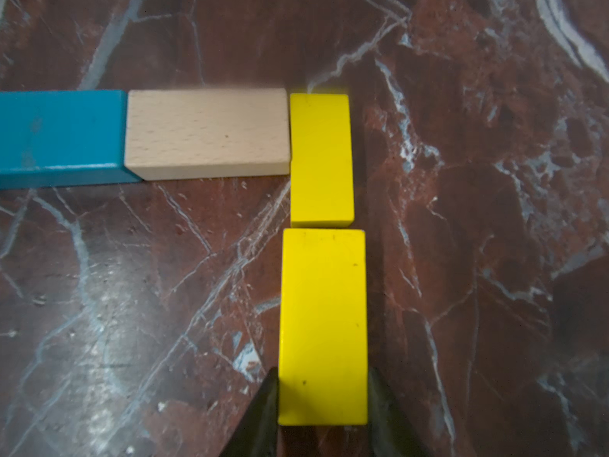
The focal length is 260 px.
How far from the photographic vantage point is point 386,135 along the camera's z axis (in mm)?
119

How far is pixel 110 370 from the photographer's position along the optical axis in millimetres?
100

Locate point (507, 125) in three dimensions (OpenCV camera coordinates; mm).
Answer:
(101, -48, 122)

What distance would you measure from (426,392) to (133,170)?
0.452ft

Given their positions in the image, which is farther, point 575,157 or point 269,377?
point 575,157

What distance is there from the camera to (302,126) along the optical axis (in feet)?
0.343

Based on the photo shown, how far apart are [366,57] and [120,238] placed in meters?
0.133

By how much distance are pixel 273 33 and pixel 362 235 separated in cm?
10.2

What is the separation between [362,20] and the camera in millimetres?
130

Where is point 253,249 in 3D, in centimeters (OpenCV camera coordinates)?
(-2.1, 0.8, 10.8)

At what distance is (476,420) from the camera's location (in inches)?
3.90

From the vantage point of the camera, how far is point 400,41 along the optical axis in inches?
5.06

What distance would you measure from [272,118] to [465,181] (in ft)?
0.298

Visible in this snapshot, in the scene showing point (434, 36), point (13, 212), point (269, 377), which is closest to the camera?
point (269, 377)

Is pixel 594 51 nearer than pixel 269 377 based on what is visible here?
No

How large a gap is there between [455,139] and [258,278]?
109mm

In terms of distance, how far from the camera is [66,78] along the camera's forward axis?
11.9 centimetres

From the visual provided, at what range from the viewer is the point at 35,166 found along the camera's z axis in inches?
3.81

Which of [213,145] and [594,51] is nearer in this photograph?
[213,145]

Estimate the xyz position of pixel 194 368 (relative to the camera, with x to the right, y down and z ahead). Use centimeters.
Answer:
(-4.0, 4.9, 10.0)

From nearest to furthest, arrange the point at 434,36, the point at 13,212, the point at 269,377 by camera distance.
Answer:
1. the point at 269,377
2. the point at 13,212
3. the point at 434,36

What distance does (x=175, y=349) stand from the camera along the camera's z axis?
0.332 feet

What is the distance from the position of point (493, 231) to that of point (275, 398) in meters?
0.111
